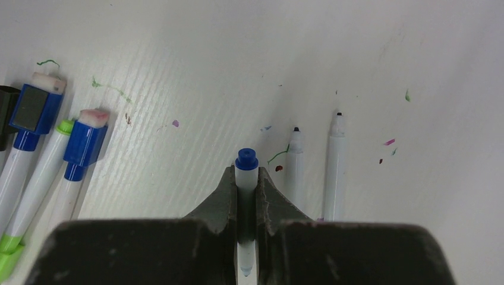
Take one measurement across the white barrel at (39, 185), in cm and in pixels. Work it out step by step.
True size: about 1.1 cm
Endpoints: (29, 180), (47, 189)
Size in the image = sqrt((47 - 29)^2 + (189 - 180)^2) = 20 px
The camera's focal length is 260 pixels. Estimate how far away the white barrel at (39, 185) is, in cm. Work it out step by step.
Distance from the camera = focal length * true size / size in the image = 260 * 1.1 / 20 = 14.3 cm
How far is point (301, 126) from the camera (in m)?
0.151
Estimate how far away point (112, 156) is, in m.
0.146
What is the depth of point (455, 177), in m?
0.165
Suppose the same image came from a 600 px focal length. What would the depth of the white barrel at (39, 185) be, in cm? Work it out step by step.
Distance from the camera = focal length * true size / size in the image = 600 * 1.1 / 20 = 33.0 cm
